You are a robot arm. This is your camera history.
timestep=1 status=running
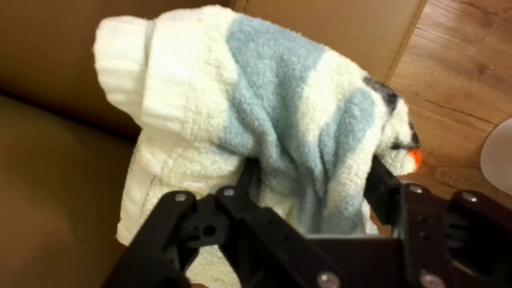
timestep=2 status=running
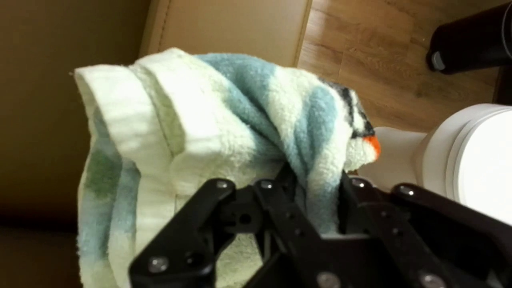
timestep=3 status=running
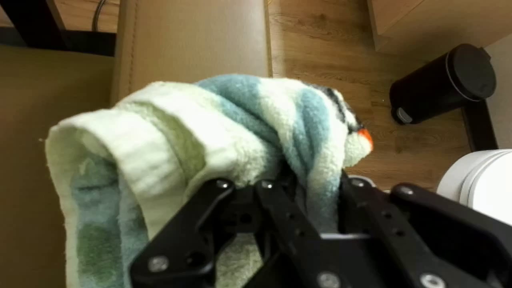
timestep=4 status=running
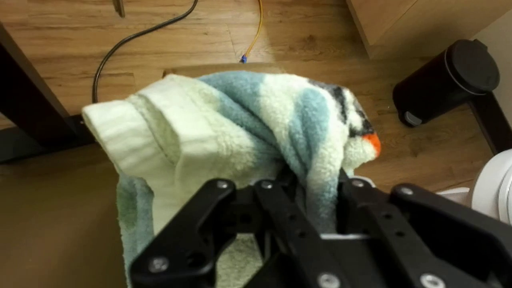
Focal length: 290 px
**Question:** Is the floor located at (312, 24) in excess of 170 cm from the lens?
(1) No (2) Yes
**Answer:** (1) No

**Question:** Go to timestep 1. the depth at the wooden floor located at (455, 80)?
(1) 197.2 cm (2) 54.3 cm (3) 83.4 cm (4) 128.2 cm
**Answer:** (3) 83.4 cm

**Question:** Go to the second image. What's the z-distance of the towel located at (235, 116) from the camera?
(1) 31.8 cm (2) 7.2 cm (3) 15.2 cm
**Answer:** (3) 15.2 cm

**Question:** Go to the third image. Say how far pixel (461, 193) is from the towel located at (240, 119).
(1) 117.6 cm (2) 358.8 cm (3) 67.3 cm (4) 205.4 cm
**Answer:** (3) 67.3 cm

